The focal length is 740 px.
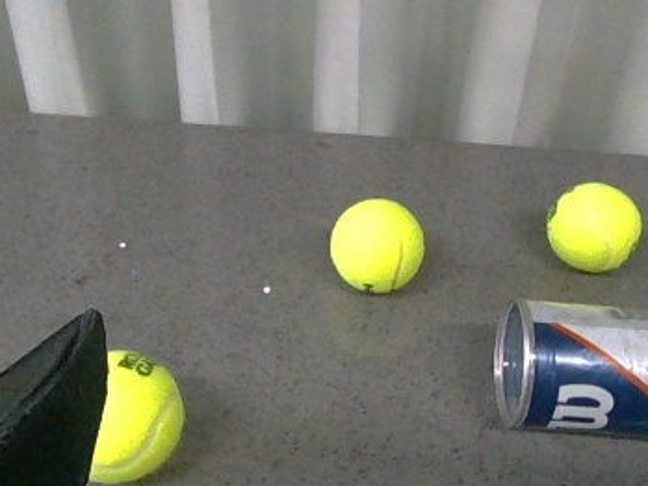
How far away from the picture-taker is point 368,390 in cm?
46.4

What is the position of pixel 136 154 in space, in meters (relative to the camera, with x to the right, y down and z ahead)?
(-0.174, -0.083, 0.688)

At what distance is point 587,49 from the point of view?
0.689m

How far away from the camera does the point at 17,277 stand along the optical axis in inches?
21.09

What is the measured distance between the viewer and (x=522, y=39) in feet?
2.167

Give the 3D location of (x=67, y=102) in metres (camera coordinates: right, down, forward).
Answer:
(-0.259, -0.142, 0.744)

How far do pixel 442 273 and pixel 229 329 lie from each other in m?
0.168

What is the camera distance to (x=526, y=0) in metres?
0.640

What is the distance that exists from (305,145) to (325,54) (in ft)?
0.295

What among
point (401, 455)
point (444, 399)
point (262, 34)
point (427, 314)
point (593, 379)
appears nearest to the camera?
point (593, 379)

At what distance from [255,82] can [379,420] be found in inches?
15.76

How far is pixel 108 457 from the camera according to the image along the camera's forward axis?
37.0 centimetres

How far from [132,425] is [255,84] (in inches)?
17.18

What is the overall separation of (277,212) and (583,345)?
297 millimetres

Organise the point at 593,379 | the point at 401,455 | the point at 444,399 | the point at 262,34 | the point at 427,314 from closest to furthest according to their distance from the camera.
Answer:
the point at 593,379, the point at 401,455, the point at 444,399, the point at 427,314, the point at 262,34

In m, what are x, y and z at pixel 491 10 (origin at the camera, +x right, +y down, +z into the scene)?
(0.151, -0.211, 0.653)

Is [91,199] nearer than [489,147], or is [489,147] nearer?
[91,199]

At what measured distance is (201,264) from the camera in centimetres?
55.8

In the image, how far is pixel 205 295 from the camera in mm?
528

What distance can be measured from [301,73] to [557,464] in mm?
441

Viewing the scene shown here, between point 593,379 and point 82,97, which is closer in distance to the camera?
point 593,379

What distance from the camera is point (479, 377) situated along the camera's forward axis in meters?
0.477

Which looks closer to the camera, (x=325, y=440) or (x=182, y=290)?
(x=325, y=440)
